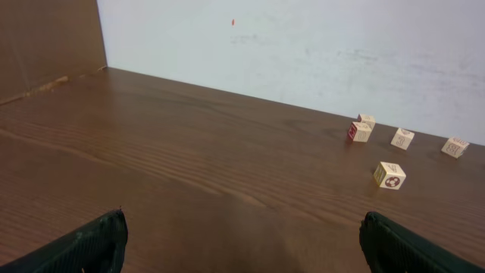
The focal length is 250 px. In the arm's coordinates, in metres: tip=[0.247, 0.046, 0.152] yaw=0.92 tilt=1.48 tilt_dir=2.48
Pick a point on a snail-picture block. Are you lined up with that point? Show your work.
Snail-picture block: at (389, 175)
Going straight down, the gripper lands: below the image
Offset right in the image ≈ 0.244 m
Offset up in the image ≈ 0.223 m
Image right, in the arm's axes = (cos(yaw), sin(yaw)) = (cos(0.92), sin(0.92)) = (0.606, 0.796)
Image up, in the arm's axes = (-sin(yaw), cos(yaw)) = (-0.796, 0.606)
Move = offset right × image right + offset up × image up = 0.244 × (0.606, 0.796) + 0.223 × (-0.796, 0.606) = (-0.030, 0.329) m
New position = tip + move = (0.247, 0.046) + (-0.030, 0.329) = (0.217, 0.375) m
Distance to move = √((-0.030)² + 0.329²) = 0.330 m
Lined up (within 0.02 m)? 0.330 ≥ 0.02, so no
